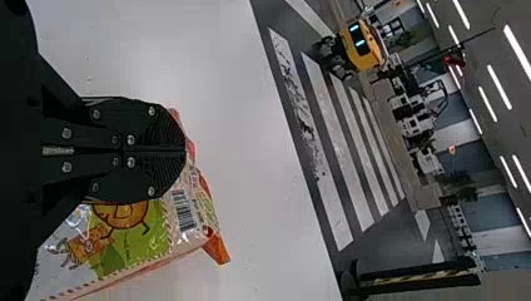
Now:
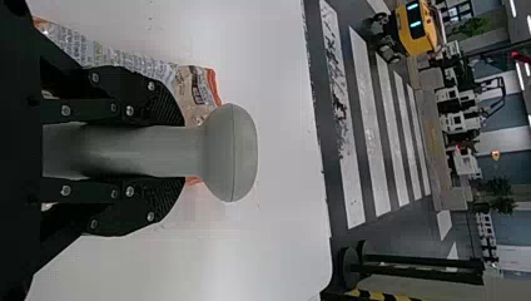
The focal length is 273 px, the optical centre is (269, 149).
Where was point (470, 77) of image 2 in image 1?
[414, 83]
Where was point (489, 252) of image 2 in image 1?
[466, 242]
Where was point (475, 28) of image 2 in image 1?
[408, 39]
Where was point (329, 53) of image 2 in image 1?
[288, 79]
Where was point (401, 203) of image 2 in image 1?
[382, 213]
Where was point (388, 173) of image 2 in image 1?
[364, 185]
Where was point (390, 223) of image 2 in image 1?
[375, 235]
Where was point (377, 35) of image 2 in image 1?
[327, 57]
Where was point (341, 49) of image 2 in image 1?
[297, 74]
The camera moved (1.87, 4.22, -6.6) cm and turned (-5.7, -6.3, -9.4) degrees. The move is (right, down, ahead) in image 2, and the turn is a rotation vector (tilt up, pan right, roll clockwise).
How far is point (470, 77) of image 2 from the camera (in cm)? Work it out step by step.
In image 1: (414, 83)
Lens distortion: small
Corrected for the turn = (414, 83) rotated by (5.7, 6.3, 9.4) degrees = (472, 78)
Parallax in x = 472 − 470 = 2 px, too small to triangulate
Depth ≈ 825.7 cm
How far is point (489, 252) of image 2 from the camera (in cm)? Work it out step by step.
In image 1: (466, 242)
Lens distortion: small
Corrected for the turn = (466, 242) rotated by (5.7, 6.3, 9.4) degrees = (490, 254)
Parallax in y = 254 − 252 = 2 px, too small to triangulate
Depth ≈ 1185.5 cm
